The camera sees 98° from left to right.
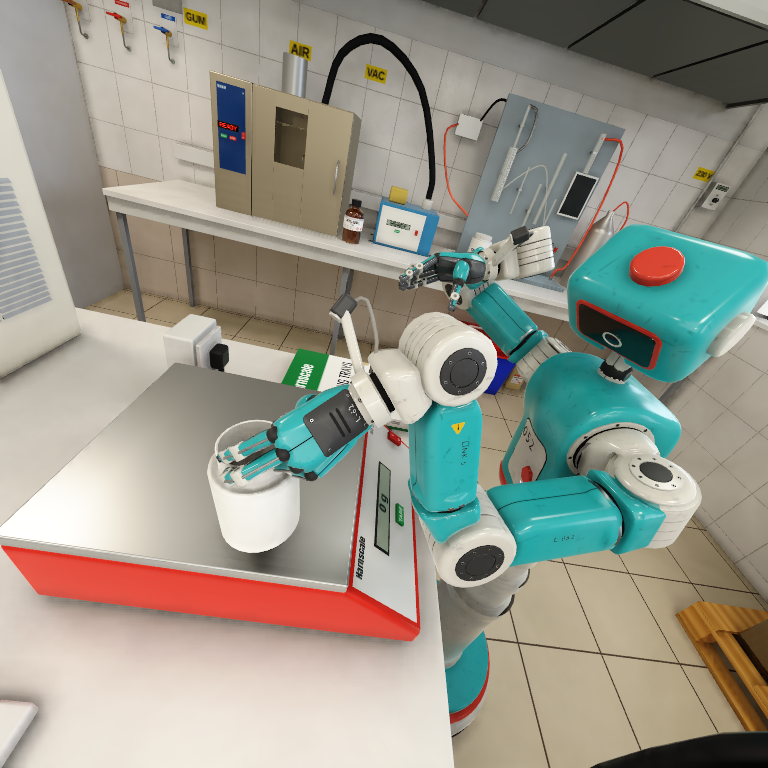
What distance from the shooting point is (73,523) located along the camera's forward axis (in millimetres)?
314

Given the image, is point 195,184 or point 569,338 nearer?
point 195,184

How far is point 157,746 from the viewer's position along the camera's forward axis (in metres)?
0.298

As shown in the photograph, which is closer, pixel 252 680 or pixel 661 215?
pixel 252 680

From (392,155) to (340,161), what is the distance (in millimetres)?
569

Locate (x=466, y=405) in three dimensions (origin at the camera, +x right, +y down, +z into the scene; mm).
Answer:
(62, 16, 249)

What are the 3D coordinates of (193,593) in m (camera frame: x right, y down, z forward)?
(-0.195, 0.214, 0.340)

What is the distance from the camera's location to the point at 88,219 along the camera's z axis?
214.0cm

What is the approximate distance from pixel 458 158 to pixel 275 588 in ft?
7.948

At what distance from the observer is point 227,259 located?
8.024ft

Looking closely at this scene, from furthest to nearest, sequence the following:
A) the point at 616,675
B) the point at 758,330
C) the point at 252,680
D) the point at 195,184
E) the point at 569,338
the point at 569,338 > the point at 195,184 > the point at 758,330 > the point at 616,675 > the point at 252,680

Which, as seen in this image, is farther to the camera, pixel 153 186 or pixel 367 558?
pixel 153 186

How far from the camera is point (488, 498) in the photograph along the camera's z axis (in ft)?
1.189

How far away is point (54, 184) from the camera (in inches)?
73.88

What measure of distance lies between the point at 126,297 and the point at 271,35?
1931 millimetres

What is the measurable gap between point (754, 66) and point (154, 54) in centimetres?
290.7

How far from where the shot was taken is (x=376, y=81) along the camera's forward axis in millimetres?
1868

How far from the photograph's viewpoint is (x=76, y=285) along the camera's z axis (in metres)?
2.153

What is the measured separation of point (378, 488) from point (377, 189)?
2207 millimetres

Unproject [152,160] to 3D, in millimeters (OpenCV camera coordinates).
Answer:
(-1469, -1418, 2112)

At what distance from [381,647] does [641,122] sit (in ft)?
9.275

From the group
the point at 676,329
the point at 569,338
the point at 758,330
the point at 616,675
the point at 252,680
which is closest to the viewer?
the point at 676,329

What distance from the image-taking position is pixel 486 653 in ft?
3.271
